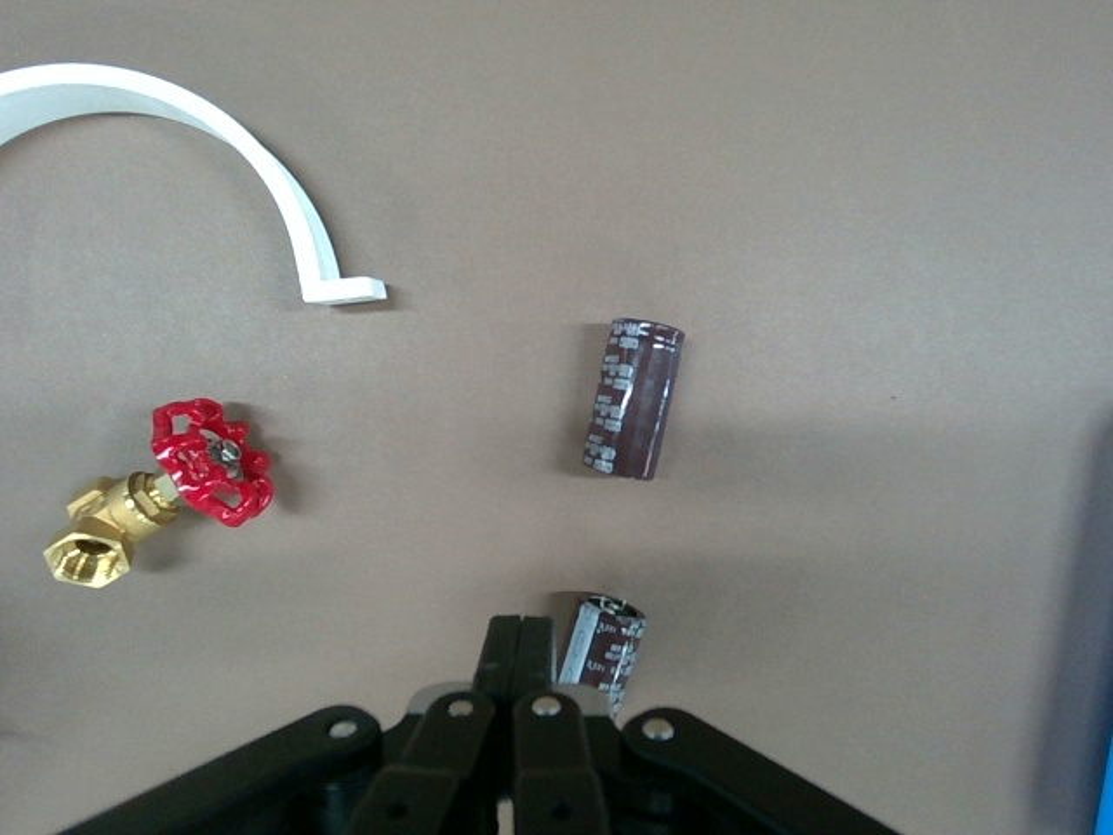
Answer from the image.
Quick check: how far is the dark cylindrical capacitor seen at column 644, row 348 from the red valve seen at column 218, row 474? Round it. Answer in a sentence.
Taking depth into account, the dark cylindrical capacitor seen at column 644, row 348 and the red valve seen at column 218, row 474 are 0.16 meters apart.
Judging by the image, how wide do you think the red valve seen at column 218, row 474 is? Round it. Answer in a sentence.
The physical width of the red valve seen at column 218, row 474 comes out to 0.05 meters.
What width must the gripper clear to close on the dark cylindrical capacitor seen at column 644, row 348? Round it. Answer in a sentence.
The real width of the dark cylindrical capacitor seen at column 644, row 348 is roughly 0.03 meters.
Give the depth of the dark cylindrical capacitor seen at column 644, row 348 relative to the camera. Round it. Answer in a sentence.
The distance between the lens and the dark cylindrical capacitor seen at column 644, row 348 is 0.26 meters.
What is the real-world size of the dark cylindrical capacitor seen at column 644, row 348 at its longest? Round it. Answer in a sentence.
In the real world, the longest dimension of the dark cylindrical capacitor seen at column 644, row 348 is about 0.06 meters.
